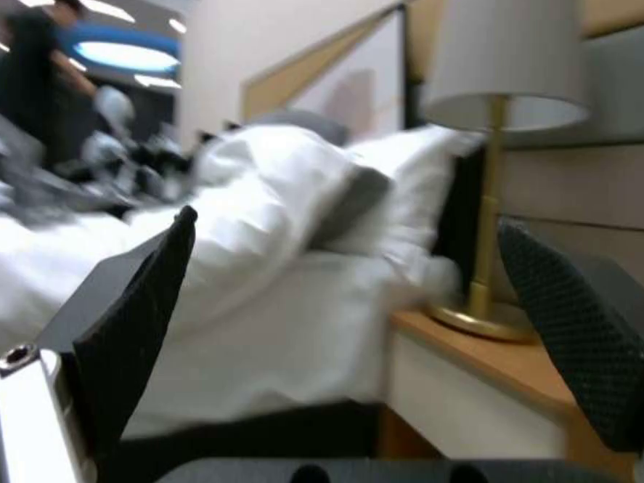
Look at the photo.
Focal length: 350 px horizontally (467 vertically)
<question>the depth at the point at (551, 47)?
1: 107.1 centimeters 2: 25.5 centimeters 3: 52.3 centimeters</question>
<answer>3: 52.3 centimeters</answer>
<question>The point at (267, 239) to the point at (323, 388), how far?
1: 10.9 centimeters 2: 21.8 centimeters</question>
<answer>2: 21.8 centimeters</answer>
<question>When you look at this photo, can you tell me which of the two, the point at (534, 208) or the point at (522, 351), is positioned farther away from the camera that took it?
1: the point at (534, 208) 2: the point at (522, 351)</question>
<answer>1: the point at (534, 208)</answer>
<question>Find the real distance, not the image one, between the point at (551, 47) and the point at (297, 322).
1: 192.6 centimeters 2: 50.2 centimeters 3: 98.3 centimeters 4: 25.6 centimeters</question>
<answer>2: 50.2 centimeters</answer>
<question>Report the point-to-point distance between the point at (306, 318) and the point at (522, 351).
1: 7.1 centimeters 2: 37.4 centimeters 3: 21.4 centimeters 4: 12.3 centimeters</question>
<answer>2: 37.4 centimeters</answer>
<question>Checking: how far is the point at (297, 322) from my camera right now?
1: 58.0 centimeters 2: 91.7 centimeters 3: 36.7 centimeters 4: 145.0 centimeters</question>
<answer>1: 58.0 centimeters</answer>
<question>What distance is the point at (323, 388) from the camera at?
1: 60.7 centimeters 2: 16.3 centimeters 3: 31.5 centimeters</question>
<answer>1: 60.7 centimeters</answer>
